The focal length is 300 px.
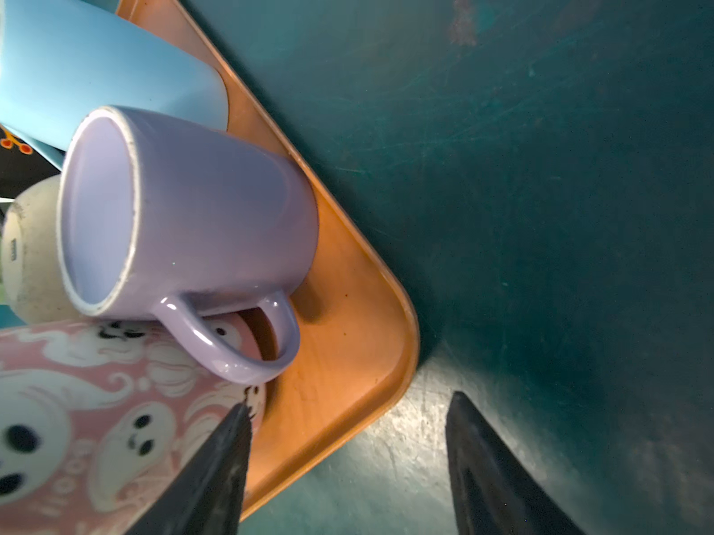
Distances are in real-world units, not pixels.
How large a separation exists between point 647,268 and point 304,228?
0.422 ft

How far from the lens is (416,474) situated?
143 mm

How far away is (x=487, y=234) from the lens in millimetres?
125

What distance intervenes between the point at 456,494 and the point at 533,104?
12.7 cm

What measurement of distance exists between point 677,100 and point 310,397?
0.18m

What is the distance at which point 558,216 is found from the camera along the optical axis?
11.4 centimetres

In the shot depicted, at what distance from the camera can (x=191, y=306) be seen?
0.361 feet

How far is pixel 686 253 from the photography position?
0.10 m

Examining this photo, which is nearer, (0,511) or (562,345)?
(0,511)

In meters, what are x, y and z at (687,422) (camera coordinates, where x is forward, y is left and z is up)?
(0.103, -0.099, -0.044)

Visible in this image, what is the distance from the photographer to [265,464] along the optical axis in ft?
0.60

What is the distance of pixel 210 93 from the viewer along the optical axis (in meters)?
0.18

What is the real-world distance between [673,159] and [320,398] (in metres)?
0.17

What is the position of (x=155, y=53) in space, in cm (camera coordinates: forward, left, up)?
(15.0, 11.2, 11.1)

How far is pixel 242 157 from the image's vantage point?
0.12 metres

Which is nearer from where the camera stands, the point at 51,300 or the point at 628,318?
the point at 628,318

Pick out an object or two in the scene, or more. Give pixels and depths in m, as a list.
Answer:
- purple mug (190, 208): 0.100 m
- pink mug (42, 417): 0.085 m
